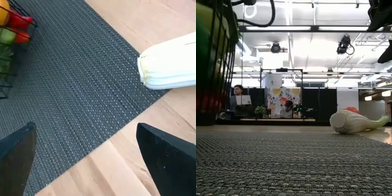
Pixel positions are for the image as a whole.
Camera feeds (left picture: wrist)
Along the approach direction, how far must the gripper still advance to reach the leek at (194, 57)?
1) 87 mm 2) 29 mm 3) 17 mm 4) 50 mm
1
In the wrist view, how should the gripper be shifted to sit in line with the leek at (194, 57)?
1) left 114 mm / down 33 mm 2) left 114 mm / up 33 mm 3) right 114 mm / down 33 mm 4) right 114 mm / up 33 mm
4
